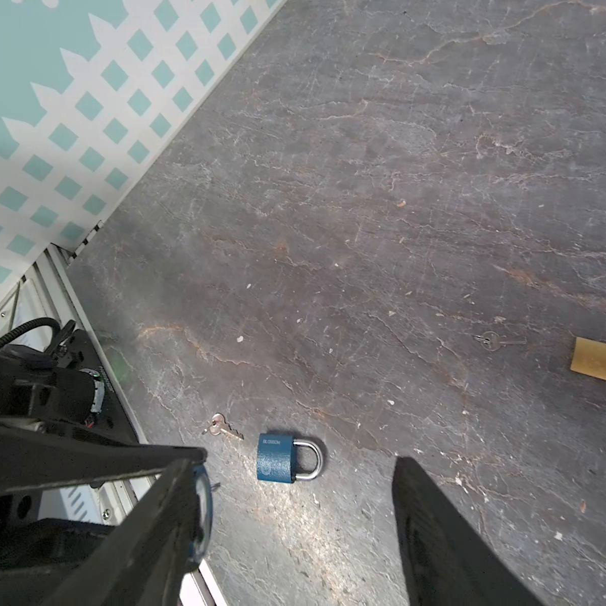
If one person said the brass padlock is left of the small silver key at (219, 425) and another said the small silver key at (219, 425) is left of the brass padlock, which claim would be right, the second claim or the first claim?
the second claim

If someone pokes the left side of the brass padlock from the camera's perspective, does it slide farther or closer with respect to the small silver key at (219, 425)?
farther

